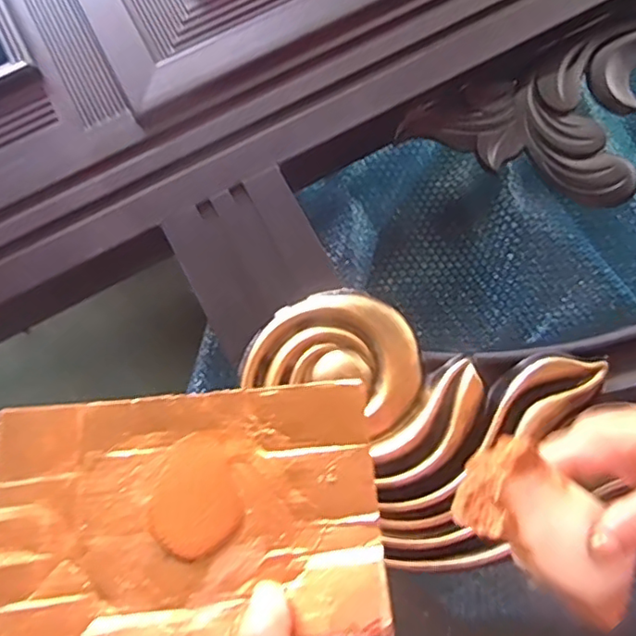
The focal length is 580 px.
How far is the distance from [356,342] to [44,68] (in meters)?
0.335

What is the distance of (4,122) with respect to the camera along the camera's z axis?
1.491 feet

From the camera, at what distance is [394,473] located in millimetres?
402

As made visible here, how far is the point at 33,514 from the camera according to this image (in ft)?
0.867

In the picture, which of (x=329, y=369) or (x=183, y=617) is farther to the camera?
(x=329, y=369)

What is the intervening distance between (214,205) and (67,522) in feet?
0.824

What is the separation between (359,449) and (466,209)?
0.567m

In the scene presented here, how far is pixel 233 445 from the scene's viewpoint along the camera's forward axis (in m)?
0.285

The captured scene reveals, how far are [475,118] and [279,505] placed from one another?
35.5 cm

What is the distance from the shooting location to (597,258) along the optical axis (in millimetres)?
740

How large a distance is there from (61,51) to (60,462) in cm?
35.3

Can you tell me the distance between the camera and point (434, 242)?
2.521 ft

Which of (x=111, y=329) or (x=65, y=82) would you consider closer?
(x=65, y=82)

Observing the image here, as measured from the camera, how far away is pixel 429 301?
74.7 cm

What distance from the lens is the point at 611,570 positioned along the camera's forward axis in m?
0.294

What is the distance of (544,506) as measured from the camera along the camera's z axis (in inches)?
11.37

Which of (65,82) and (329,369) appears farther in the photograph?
(65,82)

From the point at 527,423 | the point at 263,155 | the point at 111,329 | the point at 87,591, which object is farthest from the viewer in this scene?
the point at 111,329

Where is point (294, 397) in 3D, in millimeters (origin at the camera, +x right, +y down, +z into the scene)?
(-11, 39, 284)

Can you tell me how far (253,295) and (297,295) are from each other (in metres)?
0.033

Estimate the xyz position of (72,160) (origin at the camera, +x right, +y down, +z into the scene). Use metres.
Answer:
(-0.192, -0.124, 0.449)

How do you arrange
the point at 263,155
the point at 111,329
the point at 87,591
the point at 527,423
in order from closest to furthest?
the point at 87,591 → the point at 527,423 → the point at 263,155 → the point at 111,329

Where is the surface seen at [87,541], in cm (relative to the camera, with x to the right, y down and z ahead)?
(-10.4, 10.0, 26.9)
